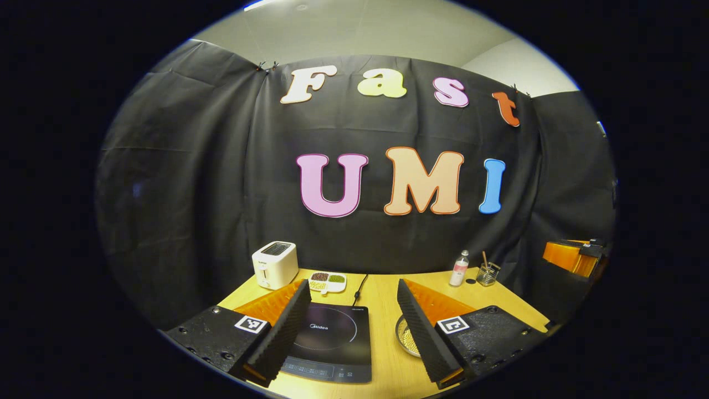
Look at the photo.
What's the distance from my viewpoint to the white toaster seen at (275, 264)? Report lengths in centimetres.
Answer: That's 52.8 centimeters.
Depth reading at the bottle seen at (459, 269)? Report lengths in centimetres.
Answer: 57.4 centimeters.
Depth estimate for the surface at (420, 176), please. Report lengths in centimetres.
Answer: That's 64.5 centimeters.
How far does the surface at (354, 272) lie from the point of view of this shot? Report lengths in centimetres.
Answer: I'd say 73.5 centimeters.
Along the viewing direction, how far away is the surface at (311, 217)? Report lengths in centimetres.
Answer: 73.1 centimeters or so.
